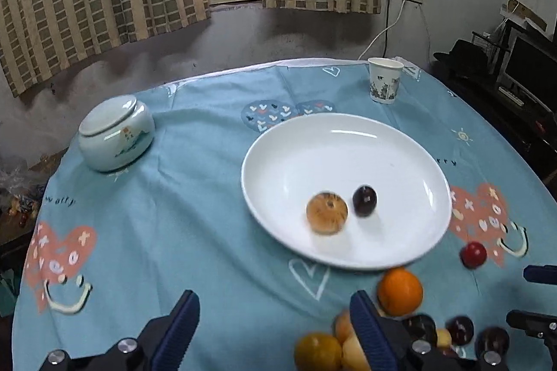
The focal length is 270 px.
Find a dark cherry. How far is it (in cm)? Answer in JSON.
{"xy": [365, 197], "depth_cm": 27.1}
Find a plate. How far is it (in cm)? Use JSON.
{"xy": [300, 158], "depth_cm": 34.5}
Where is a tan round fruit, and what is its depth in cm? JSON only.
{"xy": [356, 362], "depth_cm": 15.8}
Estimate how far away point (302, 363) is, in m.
0.185
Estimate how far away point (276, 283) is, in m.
0.246
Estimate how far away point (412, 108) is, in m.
0.436
